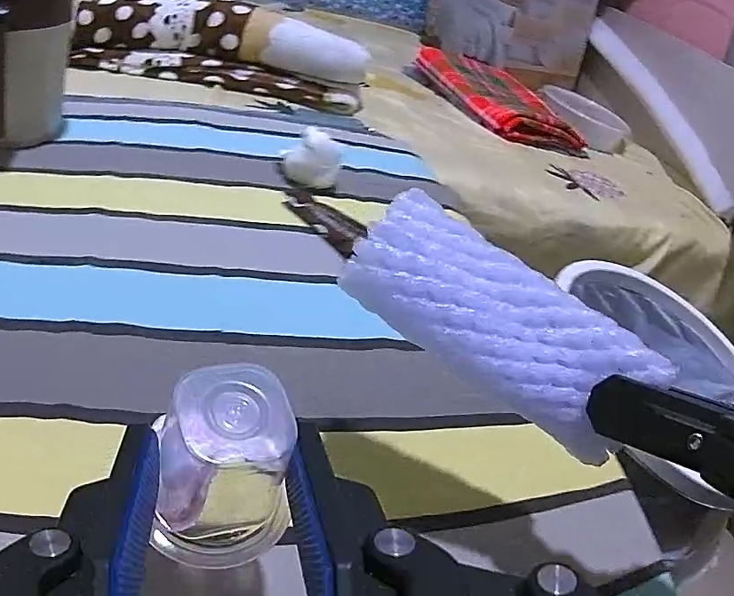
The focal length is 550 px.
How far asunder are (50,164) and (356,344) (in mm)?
244

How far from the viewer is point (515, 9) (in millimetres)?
1155

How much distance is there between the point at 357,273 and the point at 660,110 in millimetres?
1323

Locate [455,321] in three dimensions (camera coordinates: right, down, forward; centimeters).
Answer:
(2.7, 0.7, 16.3)

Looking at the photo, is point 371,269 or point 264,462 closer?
point 264,462

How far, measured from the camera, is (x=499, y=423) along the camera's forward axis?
10.54 inches

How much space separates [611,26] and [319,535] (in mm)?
1599

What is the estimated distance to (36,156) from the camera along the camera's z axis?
327 millimetres

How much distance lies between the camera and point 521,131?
3.080 ft

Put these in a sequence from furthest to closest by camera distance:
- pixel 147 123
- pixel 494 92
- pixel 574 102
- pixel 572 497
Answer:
pixel 574 102 → pixel 494 92 → pixel 147 123 → pixel 572 497

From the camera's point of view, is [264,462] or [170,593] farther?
[170,593]

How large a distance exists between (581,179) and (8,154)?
0.875m

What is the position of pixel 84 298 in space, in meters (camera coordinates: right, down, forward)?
(-0.135, 0.000, 0.239)

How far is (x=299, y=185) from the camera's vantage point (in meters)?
0.399

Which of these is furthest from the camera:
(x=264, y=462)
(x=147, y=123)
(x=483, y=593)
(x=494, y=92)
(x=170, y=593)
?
(x=494, y=92)

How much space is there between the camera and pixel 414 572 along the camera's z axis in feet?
0.245

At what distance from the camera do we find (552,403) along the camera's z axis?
0.160m

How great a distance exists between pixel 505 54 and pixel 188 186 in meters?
1.132

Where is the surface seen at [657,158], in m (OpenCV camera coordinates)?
(0.744, -0.331, 1.199)

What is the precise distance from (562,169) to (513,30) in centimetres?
49.1

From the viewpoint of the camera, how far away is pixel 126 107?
1.406ft

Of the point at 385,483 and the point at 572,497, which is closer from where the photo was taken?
the point at 385,483

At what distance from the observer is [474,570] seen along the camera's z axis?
0.261 feet
